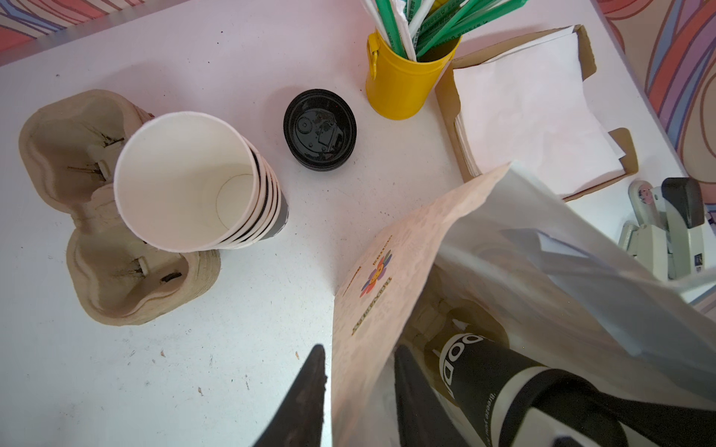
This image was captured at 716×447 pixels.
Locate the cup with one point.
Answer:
(484, 371)

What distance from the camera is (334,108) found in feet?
1.066

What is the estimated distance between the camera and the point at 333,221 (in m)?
0.347

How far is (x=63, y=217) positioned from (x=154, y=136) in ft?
0.919

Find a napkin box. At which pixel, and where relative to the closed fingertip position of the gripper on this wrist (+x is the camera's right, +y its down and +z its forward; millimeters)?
[530,116], offset (238, -186, 252)

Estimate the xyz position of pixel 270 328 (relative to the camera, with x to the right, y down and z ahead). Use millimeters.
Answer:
(-115, 132, 325)

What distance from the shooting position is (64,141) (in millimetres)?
253

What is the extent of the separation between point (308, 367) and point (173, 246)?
0.137 m

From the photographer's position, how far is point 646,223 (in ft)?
1.254

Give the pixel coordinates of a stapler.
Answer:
(666, 224)

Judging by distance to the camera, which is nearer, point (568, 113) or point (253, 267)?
point (253, 267)

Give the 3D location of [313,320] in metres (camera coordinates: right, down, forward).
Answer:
(-0.061, 0.124, 0.331)

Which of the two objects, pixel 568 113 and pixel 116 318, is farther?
pixel 568 113

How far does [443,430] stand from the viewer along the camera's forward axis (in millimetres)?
59

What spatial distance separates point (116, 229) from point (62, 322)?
0.169m

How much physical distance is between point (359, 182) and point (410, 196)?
7.6 cm

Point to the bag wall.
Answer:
[372, 309]

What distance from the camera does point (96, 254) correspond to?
0.242 meters

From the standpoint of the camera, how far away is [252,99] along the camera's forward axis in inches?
13.94

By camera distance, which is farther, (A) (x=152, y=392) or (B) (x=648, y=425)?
(A) (x=152, y=392)

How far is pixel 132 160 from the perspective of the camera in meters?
0.166

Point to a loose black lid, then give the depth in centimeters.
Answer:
[320, 129], 32.9 centimeters
